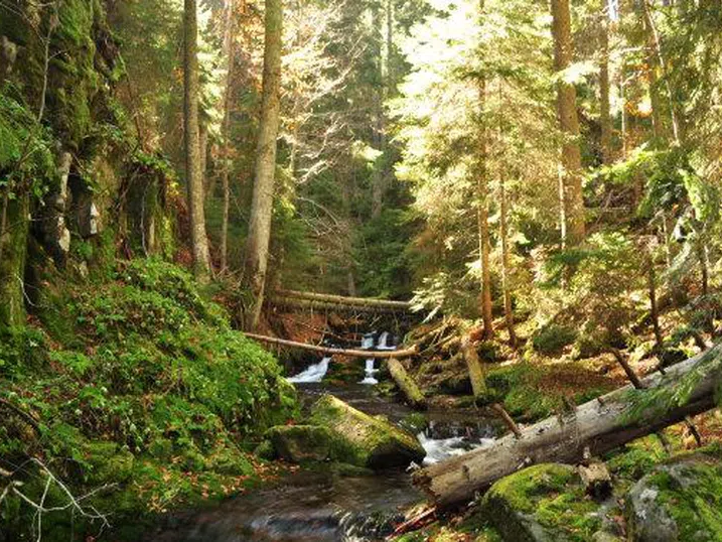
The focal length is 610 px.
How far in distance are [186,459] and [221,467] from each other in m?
0.49

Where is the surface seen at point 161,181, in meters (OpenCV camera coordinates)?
(-4.07, -1.82, 12.75)

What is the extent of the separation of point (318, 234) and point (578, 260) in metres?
8.87

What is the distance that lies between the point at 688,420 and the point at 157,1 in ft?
49.5

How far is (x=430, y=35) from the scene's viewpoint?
14712mm

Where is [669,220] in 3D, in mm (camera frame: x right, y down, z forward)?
(5599, -923, 10818)

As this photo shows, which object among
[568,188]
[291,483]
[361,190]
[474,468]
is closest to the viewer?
[474,468]

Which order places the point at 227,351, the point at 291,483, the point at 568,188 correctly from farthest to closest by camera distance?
the point at 568,188 > the point at 227,351 > the point at 291,483

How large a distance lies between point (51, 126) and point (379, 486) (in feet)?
22.9

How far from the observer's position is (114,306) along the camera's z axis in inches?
365

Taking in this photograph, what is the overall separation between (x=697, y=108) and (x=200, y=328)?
8.25m

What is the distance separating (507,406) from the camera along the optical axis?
1221 cm

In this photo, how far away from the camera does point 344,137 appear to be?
34597 millimetres

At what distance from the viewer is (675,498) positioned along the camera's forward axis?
4.19m

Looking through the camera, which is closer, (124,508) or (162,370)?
(124,508)

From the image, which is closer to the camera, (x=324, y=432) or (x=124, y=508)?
(x=124, y=508)

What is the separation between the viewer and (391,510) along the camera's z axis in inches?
285

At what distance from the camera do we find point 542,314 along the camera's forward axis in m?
13.3

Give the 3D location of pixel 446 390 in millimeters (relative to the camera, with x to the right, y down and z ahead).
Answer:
(2079, 2887, 14691)

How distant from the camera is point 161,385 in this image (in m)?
8.87

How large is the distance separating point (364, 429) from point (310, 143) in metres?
15.3

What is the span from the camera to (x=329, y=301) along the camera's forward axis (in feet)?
66.9

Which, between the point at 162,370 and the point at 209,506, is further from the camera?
the point at 162,370
